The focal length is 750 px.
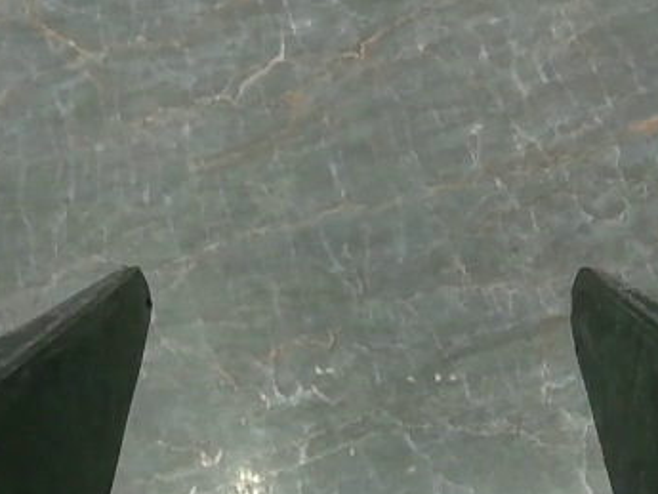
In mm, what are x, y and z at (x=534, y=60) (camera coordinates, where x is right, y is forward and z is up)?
(113, 395, 102)

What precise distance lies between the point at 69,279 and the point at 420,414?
20.9 cm

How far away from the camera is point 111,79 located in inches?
17.78

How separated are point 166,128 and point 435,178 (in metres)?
0.160

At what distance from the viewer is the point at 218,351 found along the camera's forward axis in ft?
1.314

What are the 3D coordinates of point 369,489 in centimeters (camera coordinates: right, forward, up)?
(2.0, 36.9, -11.6)

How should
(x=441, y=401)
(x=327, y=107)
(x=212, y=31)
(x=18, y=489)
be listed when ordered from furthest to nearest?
(x=212, y=31)
(x=327, y=107)
(x=441, y=401)
(x=18, y=489)

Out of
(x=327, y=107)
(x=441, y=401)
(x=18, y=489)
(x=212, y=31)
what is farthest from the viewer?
(x=212, y=31)

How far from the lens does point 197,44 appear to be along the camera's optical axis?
1.457 ft

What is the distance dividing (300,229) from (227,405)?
0.321 ft

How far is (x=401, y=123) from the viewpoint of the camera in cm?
40.5

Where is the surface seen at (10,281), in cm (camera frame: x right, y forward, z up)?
(-18.1, 43.7, -1.9)

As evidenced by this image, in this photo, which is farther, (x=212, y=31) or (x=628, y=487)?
(x=212, y=31)

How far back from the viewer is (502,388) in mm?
365

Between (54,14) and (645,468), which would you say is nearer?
(645,468)

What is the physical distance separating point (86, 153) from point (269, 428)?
19.4 centimetres

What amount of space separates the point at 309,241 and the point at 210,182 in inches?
2.70

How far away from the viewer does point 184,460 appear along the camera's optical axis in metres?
0.393

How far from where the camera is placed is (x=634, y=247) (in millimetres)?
364

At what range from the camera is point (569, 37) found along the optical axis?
0.394 metres

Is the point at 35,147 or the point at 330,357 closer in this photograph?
the point at 330,357

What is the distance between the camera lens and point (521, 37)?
40.0cm

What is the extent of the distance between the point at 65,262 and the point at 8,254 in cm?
3.8
